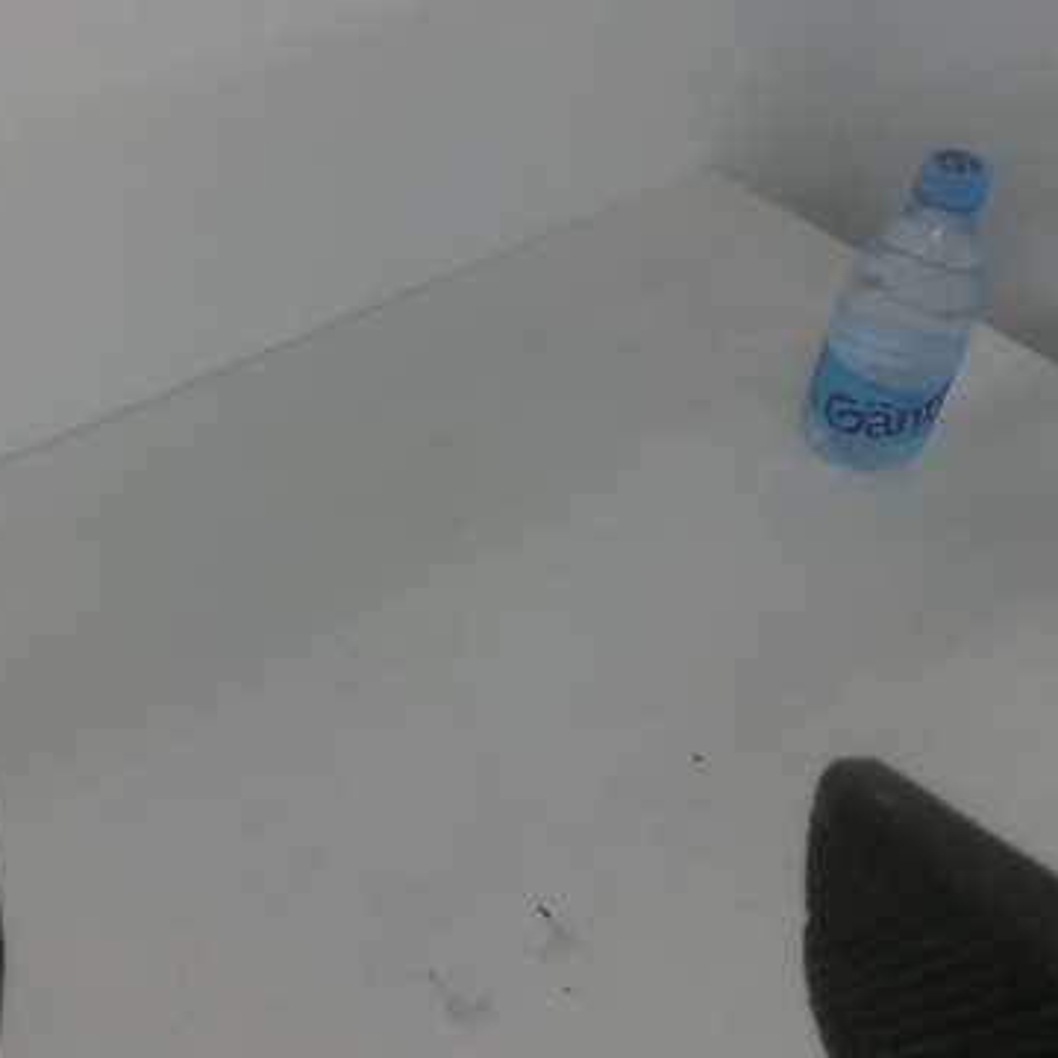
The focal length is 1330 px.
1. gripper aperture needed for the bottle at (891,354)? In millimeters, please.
58 millimeters.
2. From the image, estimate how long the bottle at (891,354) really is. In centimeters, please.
16.2 centimeters.
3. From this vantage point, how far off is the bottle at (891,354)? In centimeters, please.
62.3 centimeters.
